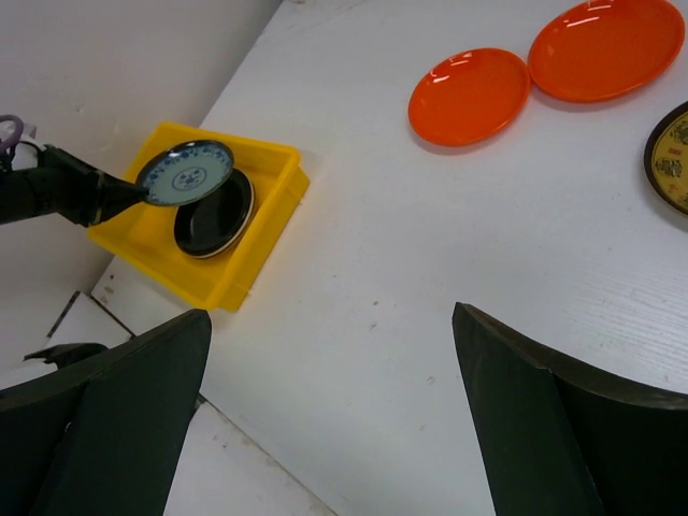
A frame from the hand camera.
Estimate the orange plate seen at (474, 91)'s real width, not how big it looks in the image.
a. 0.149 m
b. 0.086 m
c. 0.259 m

a

